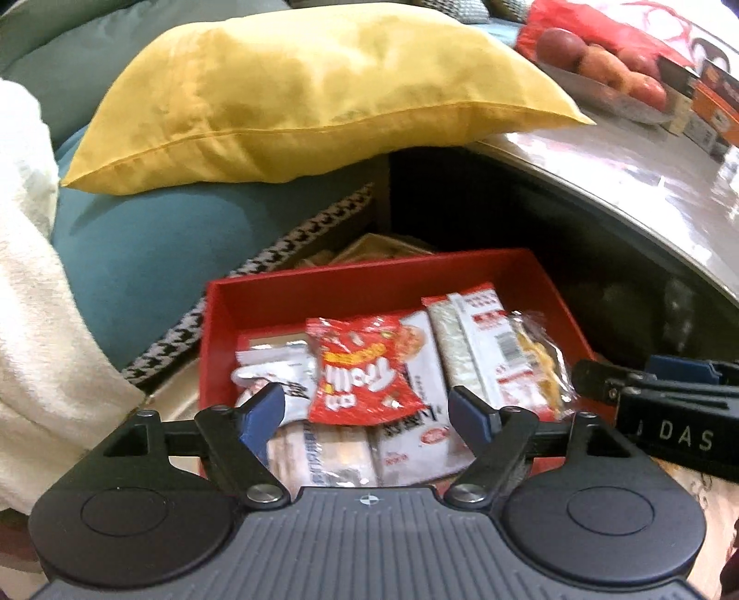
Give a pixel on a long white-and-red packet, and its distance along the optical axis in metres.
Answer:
(480, 341), 0.244 metres

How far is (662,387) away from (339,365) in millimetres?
200

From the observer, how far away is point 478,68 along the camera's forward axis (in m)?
0.182

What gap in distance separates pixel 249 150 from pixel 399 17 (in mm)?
201

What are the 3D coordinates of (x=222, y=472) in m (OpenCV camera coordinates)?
(-0.034, 0.037, 0.068)

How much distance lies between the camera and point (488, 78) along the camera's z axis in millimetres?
183

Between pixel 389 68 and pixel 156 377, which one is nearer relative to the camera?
pixel 389 68

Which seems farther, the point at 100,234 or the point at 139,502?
the point at 100,234

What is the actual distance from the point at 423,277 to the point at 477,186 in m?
0.098

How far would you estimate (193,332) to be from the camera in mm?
253

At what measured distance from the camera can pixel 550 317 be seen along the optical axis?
0.892 ft

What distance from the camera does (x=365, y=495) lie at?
62 millimetres

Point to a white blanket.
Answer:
(32, 300)

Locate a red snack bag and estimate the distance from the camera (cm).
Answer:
[364,369], 24.7 cm

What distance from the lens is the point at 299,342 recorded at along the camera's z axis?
0.282m

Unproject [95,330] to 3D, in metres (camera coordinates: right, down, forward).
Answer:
(-0.196, 0.012, 0.191)

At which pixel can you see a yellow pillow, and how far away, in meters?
(300, 93), 0.194 meters

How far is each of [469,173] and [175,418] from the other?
0.341m

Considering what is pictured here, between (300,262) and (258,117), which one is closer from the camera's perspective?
(258,117)

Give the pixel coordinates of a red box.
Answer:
(370, 281)

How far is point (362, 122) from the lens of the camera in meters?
0.195

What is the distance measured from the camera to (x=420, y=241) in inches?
15.44

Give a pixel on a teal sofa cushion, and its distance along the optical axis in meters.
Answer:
(152,244), 0.215 meters
